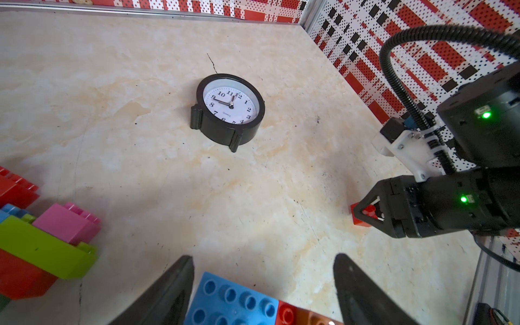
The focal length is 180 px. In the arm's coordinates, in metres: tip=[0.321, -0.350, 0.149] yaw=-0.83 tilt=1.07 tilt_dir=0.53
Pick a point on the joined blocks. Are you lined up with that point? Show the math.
Joined blocks: pixel (233, 298)
Where the gripper would land if it went straight down: (220, 275)
Offset right in the picture ≈ -0.001 m
Offset up in the picture ≈ -0.017 m
Picture right, in the arm's axes = (cos(yaw), sin(yaw)) = (cos(-0.83), sin(-0.83)) = (0.675, -0.738)
Picture up, in the arm's axes = (-sin(yaw), cos(yaw)) = (0.738, 0.675)
Move = offset right × picture right + offset up × picture up = -0.001 × (0.675, -0.738) + (-0.017) × (0.738, 0.675) = (-0.013, -0.011) m
Target = tip + move = (0.321, -0.350) + (-0.013, -0.011) = (0.308, -0.361) m
Distance to move = √((-0.013)² + (-0.011)²) = 0.017 m
Lined up (within 0.02 m)? 0.017 < 0.02, so yes
